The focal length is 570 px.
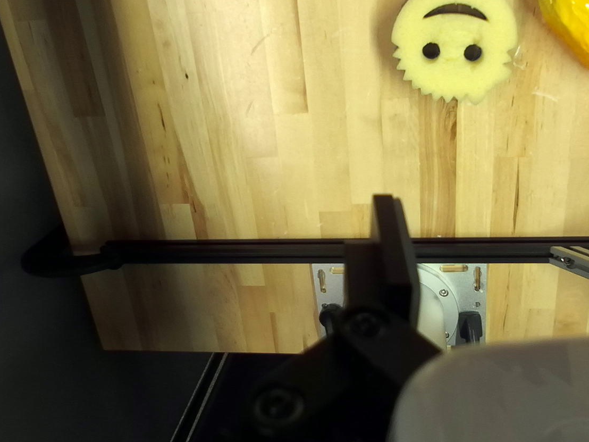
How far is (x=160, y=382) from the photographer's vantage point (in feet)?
3.029

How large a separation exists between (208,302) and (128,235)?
11.9cm

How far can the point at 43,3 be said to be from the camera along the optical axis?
55.5 cm

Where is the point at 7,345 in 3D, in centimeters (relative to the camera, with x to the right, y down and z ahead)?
(-30.3, 13.2, 61.9)

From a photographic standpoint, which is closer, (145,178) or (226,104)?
(226,104)

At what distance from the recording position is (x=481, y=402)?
70 mm

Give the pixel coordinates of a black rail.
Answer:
(234, 252)

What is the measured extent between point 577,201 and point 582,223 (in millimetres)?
25

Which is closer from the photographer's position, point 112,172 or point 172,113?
point 172,113

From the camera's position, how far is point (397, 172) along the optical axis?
1.835 feet

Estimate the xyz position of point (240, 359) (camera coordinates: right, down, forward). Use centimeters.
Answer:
(-10.1, 26.2, 107.5)

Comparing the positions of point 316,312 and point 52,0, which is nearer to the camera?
point 52,0

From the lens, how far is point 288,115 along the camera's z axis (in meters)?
0.556

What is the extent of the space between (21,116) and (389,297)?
0.624 meters

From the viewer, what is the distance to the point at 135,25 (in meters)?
0.546

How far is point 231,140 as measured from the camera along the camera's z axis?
58.0 centimetres

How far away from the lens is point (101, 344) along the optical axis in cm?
74.3

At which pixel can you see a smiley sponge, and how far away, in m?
(456, 38), 0.462 m

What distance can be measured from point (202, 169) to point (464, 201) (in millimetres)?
272
